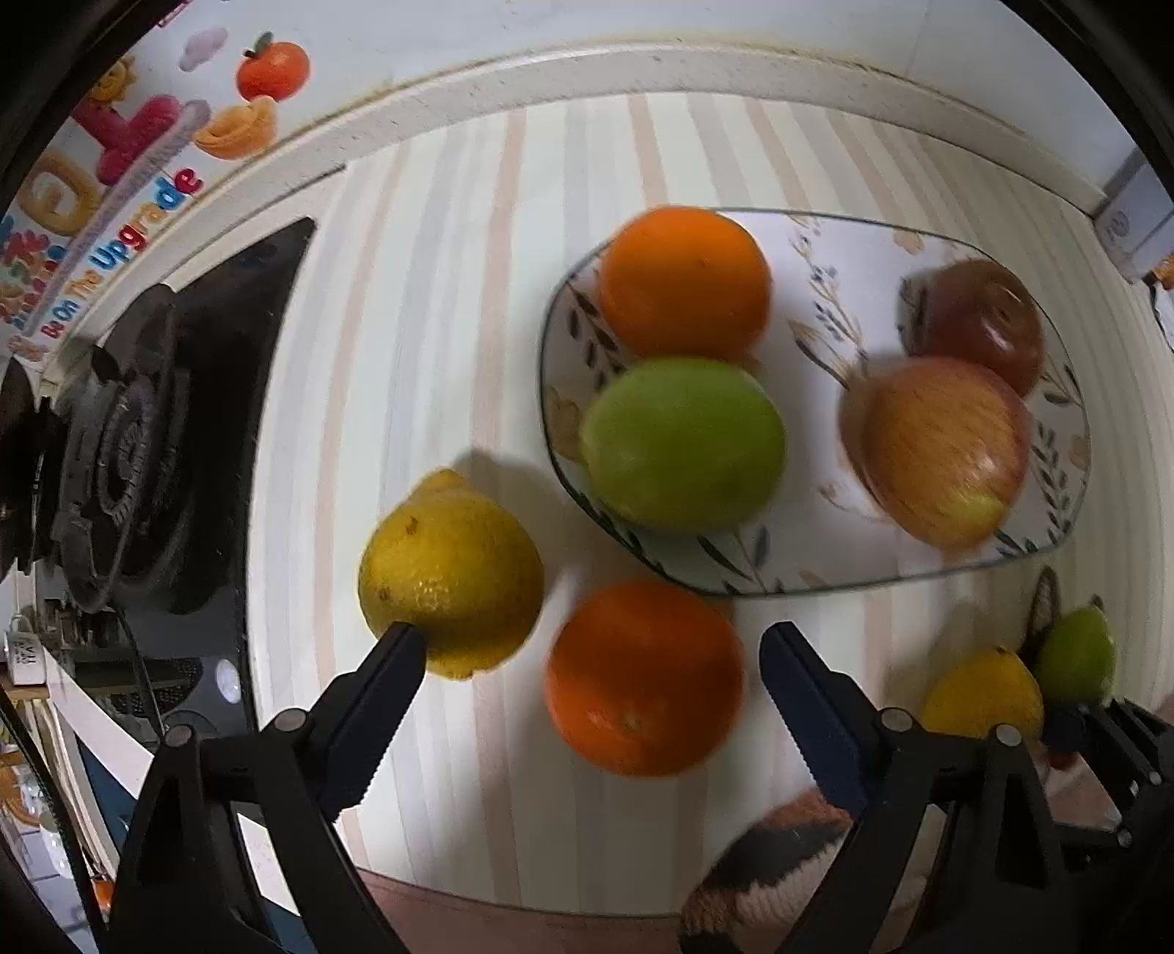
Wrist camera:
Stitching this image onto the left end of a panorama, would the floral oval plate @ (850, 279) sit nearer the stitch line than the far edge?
Yes.
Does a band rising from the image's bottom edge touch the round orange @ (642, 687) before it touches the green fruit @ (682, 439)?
Yes.
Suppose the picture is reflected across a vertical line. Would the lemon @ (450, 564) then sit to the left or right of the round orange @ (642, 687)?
Right.
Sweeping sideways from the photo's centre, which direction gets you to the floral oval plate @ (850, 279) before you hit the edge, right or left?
Right.
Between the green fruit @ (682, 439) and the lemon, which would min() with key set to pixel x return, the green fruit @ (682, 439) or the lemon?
The lemon.
